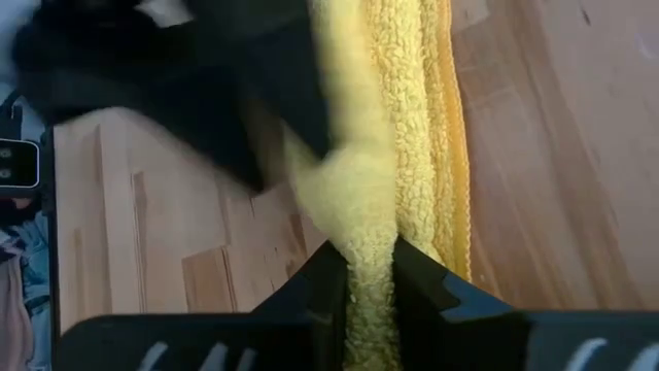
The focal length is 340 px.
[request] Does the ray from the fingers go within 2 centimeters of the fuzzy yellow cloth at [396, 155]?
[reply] no
